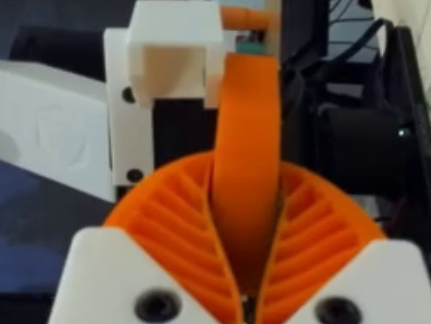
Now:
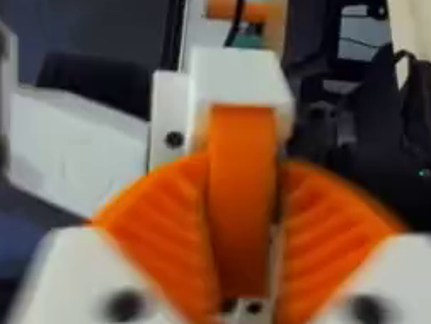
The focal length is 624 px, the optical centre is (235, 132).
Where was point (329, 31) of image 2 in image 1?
[319, 21]
